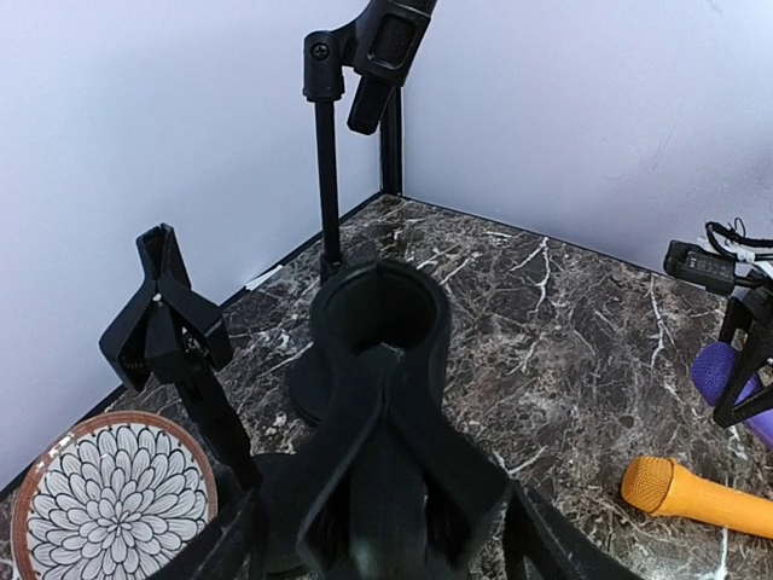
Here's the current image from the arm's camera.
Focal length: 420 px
how far forward along the approach axis is the purple microphone relative to the finger tips
Use a full sentence. Answer: The axial distance from the jaws to the purple microphone is 0.125 m.
Do I correct left or right to get aligned with the purple microphone? Use a full sentence. Answer: From the hand's current position, the purple microphone is to the right.
